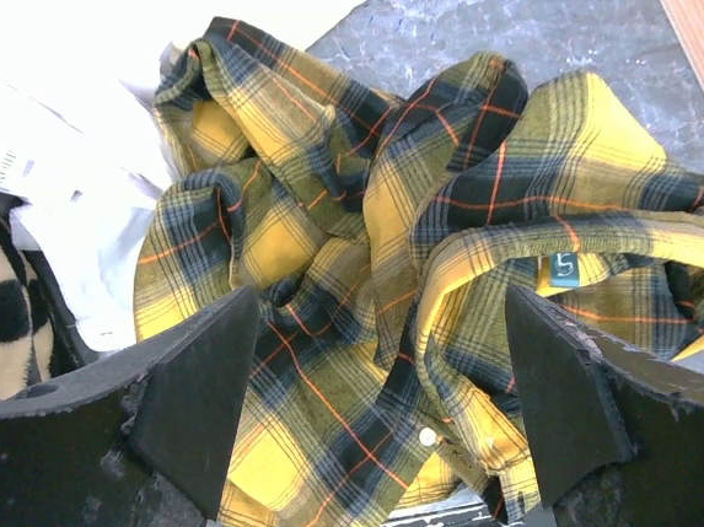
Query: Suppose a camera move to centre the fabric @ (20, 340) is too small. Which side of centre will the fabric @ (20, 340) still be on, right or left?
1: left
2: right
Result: 1
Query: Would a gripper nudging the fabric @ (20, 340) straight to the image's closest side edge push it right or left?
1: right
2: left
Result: 2
